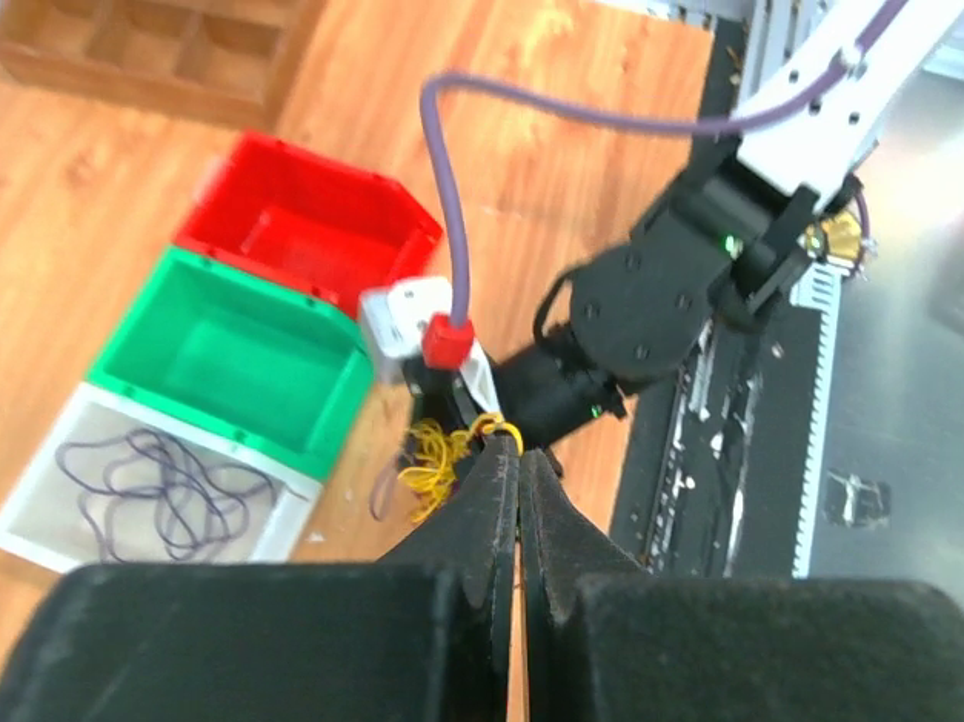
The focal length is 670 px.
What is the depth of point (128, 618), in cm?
3.3
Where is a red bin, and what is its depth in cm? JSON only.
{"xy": [305, 231], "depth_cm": 61.0}
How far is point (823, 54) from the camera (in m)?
0.30
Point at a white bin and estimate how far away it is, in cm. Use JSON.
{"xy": [34, 521], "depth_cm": 45.9}
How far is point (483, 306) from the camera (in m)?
0.60
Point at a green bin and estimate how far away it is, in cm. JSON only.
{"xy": [225, 361], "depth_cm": 56.5}
